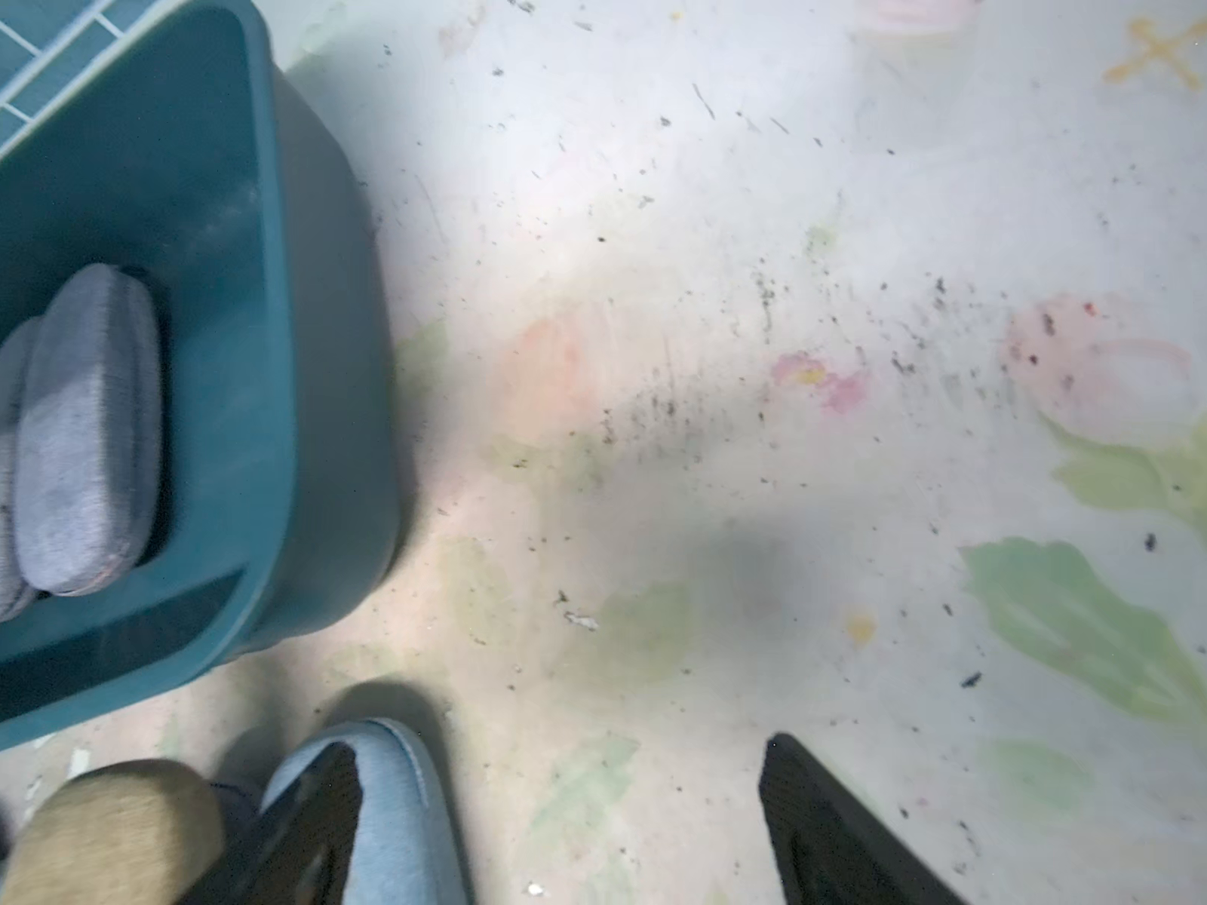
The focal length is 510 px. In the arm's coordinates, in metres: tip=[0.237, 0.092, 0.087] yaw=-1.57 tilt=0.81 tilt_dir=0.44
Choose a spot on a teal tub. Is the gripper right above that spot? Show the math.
Teal tub: at (185, 174)
Where the gripper would land: (639, 696)
Gap right in the image ≈ -0.217 m
Gap up in the image ≈ 0.223 m
Image right, in the arm's axes = (cos(yaw), sin(yaw)) = (cos(-1.57), sin(-1.57)) = (0.001, -1.000)
Image up, in the arm's axes = (-sin(yaw), cos(yaw)) = (1.000, 0.001)
Move = gap right × image right + gap up × image up = -0.217 × (0.001, -1.000) + 0.223 × (1.000, 0.001) = (0.223, 0.217) m
Target = tip + move = (0.237, 0.092) + (0.223, 0.217) = (0.460, 0.309) m
Distance to move = √(0.223² + 0.217²) = 0.311 m
Lined up (within 0.02 m)? 0.311 ≥ 0.02, so no
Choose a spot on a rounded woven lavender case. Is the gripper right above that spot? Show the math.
Rounded woven lavender case: at (90, 431)
Where the gripper would land: (639, 696)
Gap right in the image ≈ -0.236 m
Gap up in the image ≈ 0.094 m
Image right, in the arm's axes = (cos(yaw), sin(yaw)) = (cos(-1.57), sin(-1.57)) = (0.001, -1.000)
Image up, in the arm's axes = (-sin(yaw), cos(yaw)) = (1.000, 0.001)
Move = gap right × image right + gap up × image up = -0.236 × (0.001, -1.000) + 0.094 × (1.000, 0.001) = (0.094, 0.236) m
Target = tip + move = (0.237, 0.092) + (0.094, 0.236) = (0.331, 0.328) m
Distance to move = √(0.094² + 0.236²) = 0.254 m
Lined up (within 0.02 m)? 0.254 ≥ 0.02, so no
